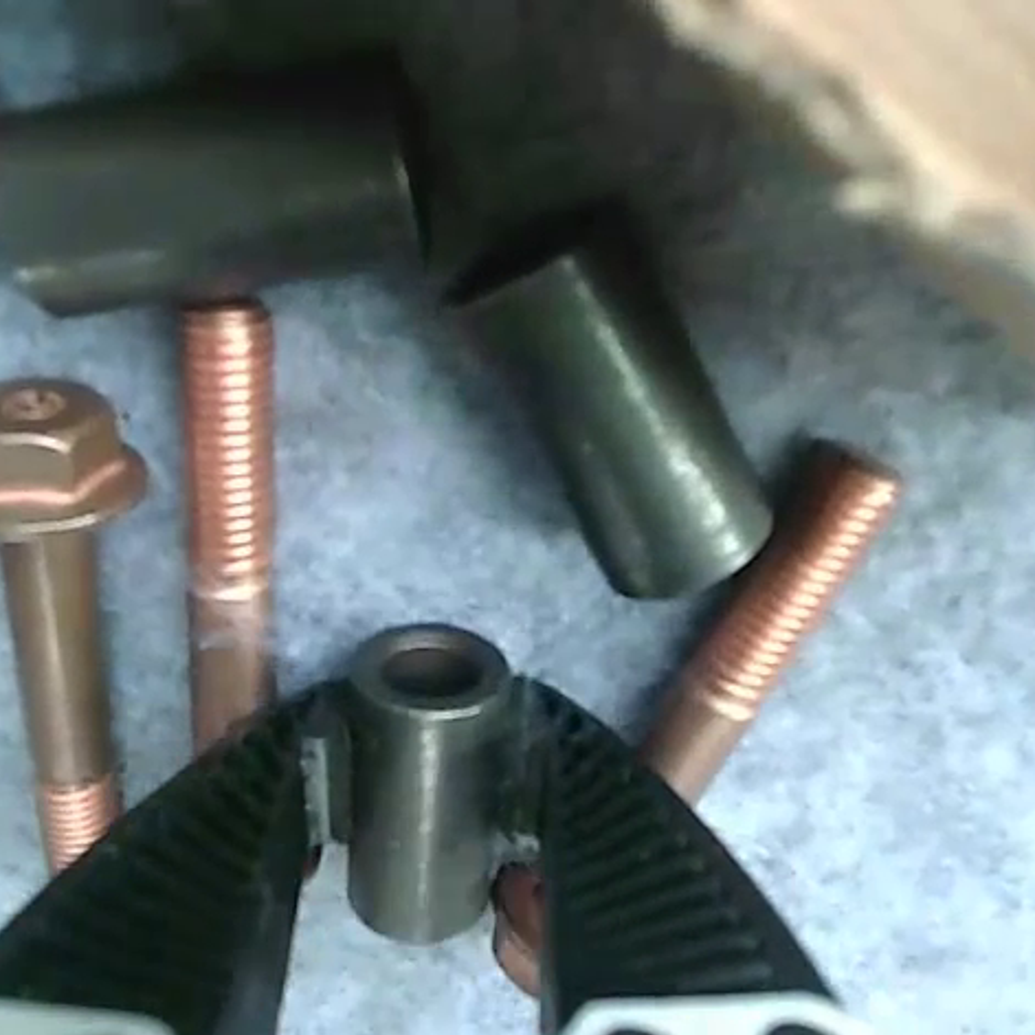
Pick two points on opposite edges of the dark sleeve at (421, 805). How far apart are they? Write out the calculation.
Physical span ~ 3.7 cm
Edge pixels: (421, 625), (421, 943)
Apparent span = 943 - 625 = 318 px
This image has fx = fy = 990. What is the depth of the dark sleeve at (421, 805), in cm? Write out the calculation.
Depth = focal length * physical span / apparent span = 990 * 3.7 / 318 = 11.5 cm
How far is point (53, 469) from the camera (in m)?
0.09
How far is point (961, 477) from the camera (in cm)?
10.2
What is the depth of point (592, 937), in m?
0.09
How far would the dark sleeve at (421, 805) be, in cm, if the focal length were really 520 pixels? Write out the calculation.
Depth = focal length * physical span / apparent span = 520 * 3.7 / 318 = 6.1 cm
